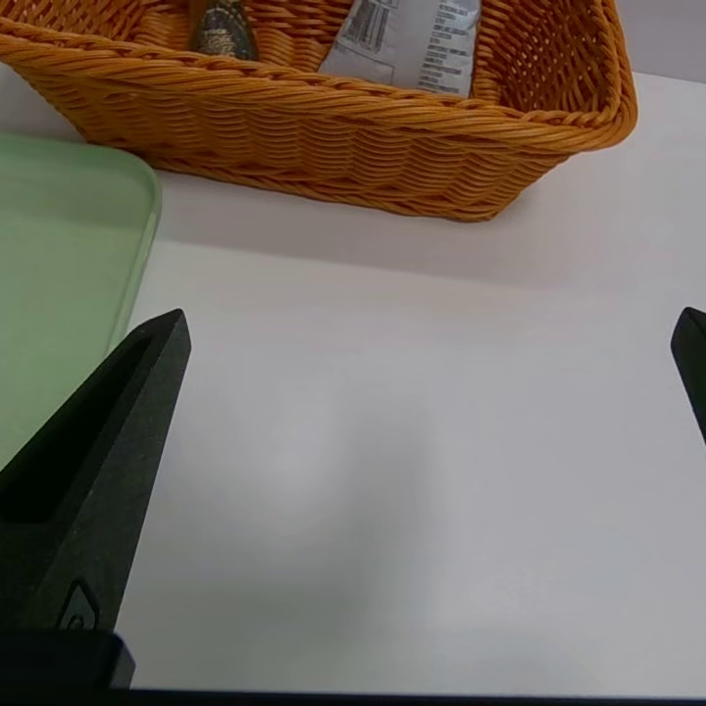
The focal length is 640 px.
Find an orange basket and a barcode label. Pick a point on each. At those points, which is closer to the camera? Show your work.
Orange basket: at (262, 124), depth ≈ 28.3 cm
Barcode label: at (366, 30), depth ≈ 31.9 cm
Compare the depths: 28.3 < 31.9
Closer to the camera: orange basket
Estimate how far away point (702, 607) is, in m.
0.247
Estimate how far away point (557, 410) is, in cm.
29.0
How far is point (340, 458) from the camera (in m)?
0.260
